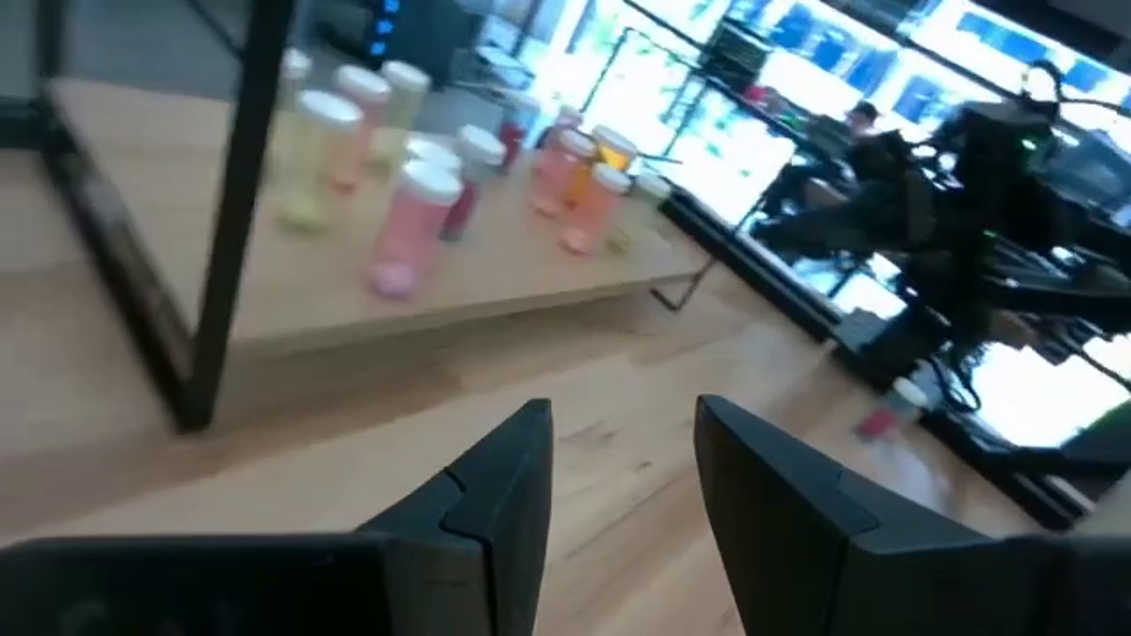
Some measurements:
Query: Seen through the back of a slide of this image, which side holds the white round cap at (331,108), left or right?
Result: right
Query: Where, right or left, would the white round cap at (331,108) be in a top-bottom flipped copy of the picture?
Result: left
